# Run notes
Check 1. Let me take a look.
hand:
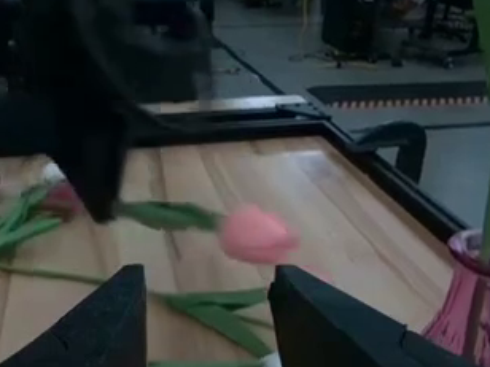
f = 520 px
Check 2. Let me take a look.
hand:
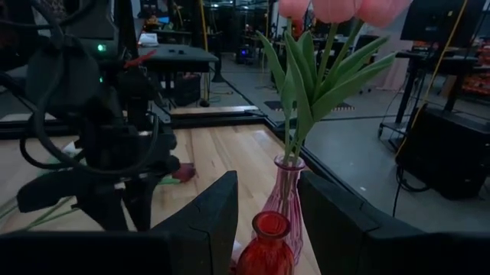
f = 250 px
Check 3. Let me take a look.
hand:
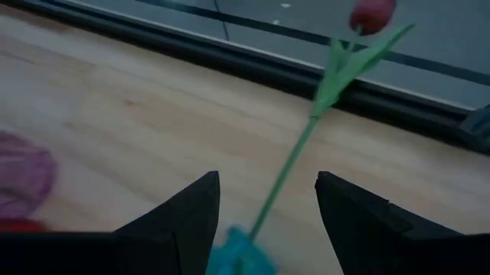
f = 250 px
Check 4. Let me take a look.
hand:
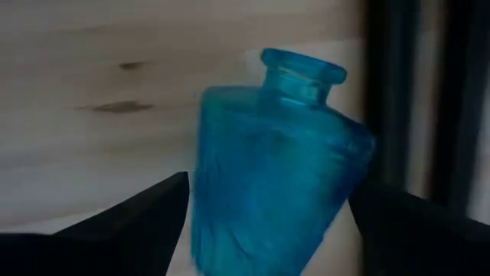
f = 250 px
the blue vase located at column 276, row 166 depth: 0.10 m
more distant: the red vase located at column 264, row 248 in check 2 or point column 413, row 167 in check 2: point column 413, row 167 in check 2
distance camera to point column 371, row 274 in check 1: 0.44 m
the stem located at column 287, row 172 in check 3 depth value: 0.19 m
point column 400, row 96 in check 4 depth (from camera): 0.14 m
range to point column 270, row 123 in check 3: 0.21 m
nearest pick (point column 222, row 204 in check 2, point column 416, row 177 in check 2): point column 222, row 204 in check 2
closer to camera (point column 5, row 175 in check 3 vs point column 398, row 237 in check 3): point column 398, row 237 in check 3
